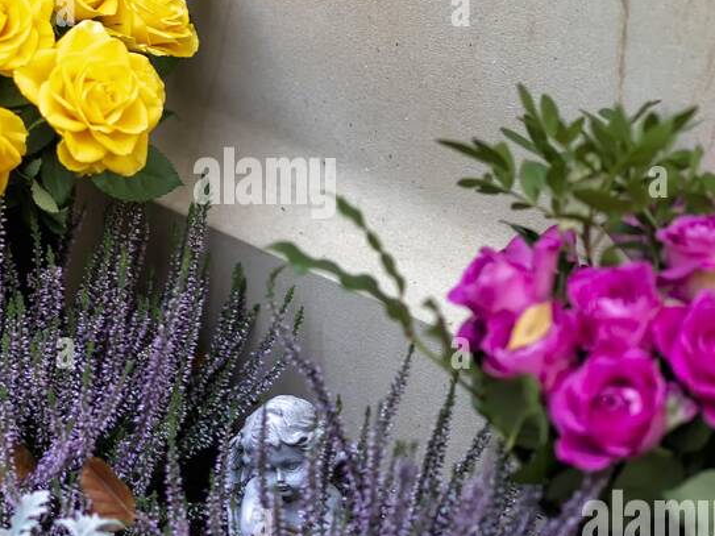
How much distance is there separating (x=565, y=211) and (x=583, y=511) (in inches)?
16.2

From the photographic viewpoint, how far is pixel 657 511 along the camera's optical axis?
2233 millimetres

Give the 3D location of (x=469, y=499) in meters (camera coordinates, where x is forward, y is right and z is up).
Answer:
(2.19, 0.13, -0.27)

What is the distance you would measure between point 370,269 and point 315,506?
0.47 metres

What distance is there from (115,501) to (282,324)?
0.38 metres

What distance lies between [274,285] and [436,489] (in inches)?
23.7

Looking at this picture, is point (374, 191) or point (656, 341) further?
point (374, 191)

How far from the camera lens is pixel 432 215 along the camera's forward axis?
2.70 meters

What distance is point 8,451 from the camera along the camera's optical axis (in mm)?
2466

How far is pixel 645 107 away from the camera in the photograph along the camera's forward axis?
2211 mm

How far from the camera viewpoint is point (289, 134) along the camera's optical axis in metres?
2.91

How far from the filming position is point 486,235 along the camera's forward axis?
2.64 meters

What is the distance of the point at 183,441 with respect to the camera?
9.10 feet

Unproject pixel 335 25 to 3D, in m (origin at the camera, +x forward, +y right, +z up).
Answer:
(2.79, -0.03, 0.36)

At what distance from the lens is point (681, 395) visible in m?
2.09

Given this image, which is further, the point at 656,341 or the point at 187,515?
the point at 187,515

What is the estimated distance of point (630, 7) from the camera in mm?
2405

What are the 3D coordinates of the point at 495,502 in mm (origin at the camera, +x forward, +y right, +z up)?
(2265, 166, -283)

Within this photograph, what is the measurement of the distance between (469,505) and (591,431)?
0.21 meters

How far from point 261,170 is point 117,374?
1.41ft
